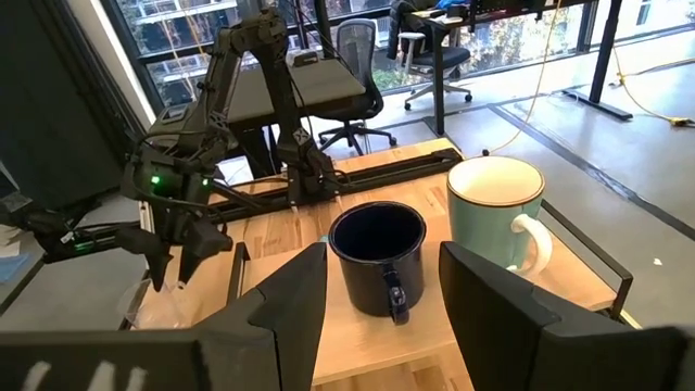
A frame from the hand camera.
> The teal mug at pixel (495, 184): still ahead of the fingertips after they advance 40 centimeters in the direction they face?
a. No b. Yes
a. No
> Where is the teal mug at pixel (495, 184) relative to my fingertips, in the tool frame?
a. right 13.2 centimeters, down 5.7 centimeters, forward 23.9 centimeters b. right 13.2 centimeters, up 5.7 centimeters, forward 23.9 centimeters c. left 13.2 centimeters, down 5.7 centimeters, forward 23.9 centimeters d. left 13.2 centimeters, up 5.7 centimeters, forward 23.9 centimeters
a. right 13.2 centimeters, down 5.7 centimeters, forward 23.9 centimeters
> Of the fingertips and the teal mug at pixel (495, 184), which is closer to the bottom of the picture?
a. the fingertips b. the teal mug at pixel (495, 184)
a. the fingertips
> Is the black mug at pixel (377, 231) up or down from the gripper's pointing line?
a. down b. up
a. down
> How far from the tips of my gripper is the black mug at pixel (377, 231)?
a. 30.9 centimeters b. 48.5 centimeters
a. 30.9 centimeters
